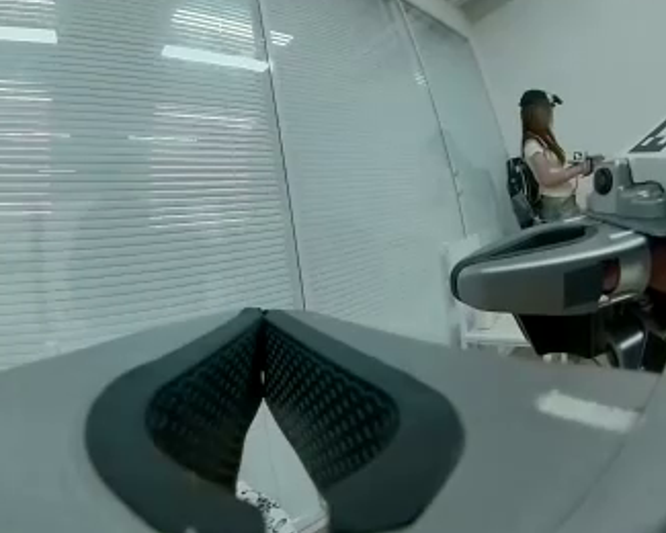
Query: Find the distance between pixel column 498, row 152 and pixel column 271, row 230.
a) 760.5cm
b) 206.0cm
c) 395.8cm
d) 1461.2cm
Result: b
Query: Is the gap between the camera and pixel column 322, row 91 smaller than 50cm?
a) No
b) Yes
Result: a
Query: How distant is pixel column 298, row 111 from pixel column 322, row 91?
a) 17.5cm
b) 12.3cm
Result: a
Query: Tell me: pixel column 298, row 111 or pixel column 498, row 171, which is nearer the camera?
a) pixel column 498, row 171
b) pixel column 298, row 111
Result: b
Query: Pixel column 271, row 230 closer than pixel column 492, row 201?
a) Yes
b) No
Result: a
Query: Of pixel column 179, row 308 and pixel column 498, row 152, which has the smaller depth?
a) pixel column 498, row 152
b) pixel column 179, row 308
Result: b
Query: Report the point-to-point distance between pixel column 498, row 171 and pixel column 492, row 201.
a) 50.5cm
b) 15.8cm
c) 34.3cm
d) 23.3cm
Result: c
